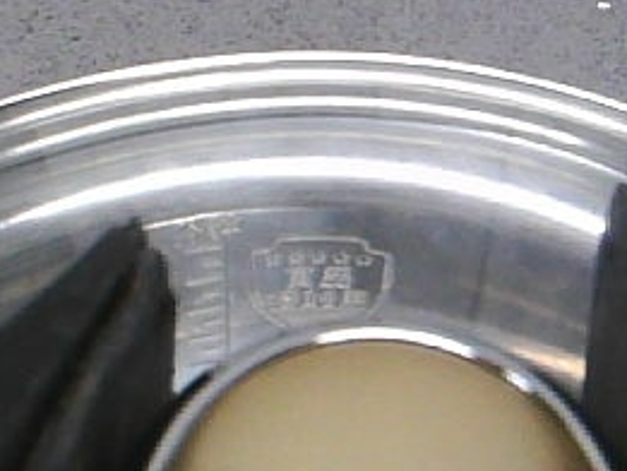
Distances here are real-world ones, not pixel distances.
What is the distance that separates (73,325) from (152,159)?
115 millimetres

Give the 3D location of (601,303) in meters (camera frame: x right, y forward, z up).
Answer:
(0.030, 0.124, -0.007)

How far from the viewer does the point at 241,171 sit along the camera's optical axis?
21.4cm

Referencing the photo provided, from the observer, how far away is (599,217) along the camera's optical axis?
20.7 centimetres

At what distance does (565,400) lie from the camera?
10.7 centimetres

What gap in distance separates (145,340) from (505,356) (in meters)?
0.033

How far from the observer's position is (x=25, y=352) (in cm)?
9.5

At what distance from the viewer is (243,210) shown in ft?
0.700

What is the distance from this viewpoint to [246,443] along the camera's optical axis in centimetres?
10.2

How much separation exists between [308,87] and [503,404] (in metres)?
0.122

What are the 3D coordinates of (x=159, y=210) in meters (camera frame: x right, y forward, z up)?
(-0.027, 0.211, 0.005)

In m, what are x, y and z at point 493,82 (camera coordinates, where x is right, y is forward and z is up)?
(0.034, 0.217, 0.028)

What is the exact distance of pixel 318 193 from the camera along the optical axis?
21.4 cm

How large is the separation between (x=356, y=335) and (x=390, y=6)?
352 mm

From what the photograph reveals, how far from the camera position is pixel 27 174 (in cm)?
20.5

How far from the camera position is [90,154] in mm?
209

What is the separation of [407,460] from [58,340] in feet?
0.098
